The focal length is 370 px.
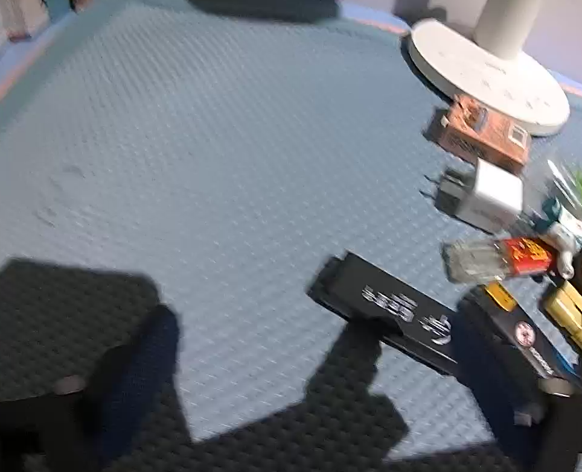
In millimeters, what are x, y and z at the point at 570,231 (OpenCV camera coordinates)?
(144, 1, 153)

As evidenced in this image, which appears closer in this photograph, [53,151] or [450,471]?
[450,471]

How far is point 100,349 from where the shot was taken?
0.427ft

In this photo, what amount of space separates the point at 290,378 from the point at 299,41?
234 mm

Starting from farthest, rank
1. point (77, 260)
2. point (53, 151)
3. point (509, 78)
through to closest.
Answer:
point (509, 78)
point (53, 151)
point (77, 260)

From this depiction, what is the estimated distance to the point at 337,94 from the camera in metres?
0.225

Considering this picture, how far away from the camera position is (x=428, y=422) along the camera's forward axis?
127 mm

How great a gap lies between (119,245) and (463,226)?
0.170 meters

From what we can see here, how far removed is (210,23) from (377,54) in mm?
136

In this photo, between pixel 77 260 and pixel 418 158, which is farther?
pixel 418 158

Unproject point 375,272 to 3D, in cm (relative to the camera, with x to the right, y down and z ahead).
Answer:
(3.4, 1.5, 14.8)

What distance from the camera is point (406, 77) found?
0.805ft

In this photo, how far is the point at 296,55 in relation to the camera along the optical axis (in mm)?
244

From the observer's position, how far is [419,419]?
0.419 feet

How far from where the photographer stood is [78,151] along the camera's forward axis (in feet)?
0.591

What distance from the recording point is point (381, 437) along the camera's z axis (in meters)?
0.124
